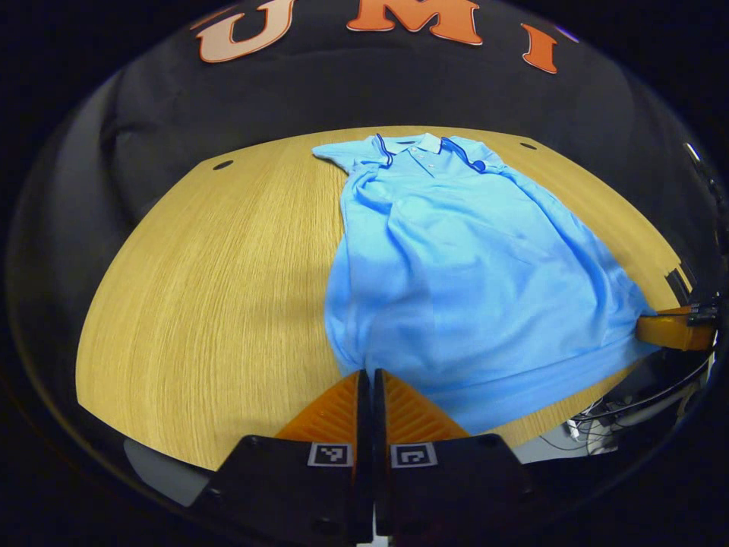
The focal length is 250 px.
What distance separates the wooden table located at x=204, y=281 from the camera?
Answer:
223mm
Give the depth of the square black-and-white marker tags located at x=413, y=455 relative to the camera.
Answer:
58mm
The surface at x=319, y=192 closer than 200mm to the lens? Return a boolean.
Answer:
False
Work out how far the surface at x=384, y=248 is from the camera's viewpoint.
Answer:
216mm
Along the viewing direction, how far away is the surface at x=241, y=147?
Answer:
551mm
Estimate how far from the lens the surface at x=276, y=313 is.
Answer:
193mm
